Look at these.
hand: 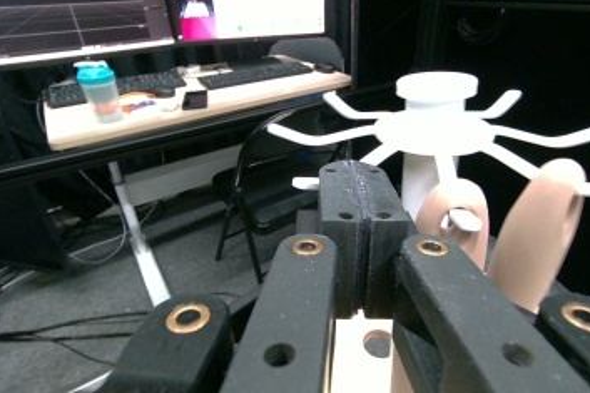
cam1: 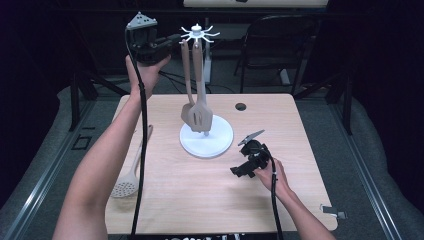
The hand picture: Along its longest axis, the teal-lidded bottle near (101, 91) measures 164 millimetres.
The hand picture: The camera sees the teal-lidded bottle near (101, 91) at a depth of 989 millimetres.
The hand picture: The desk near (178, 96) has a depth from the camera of 1242 millimetres.
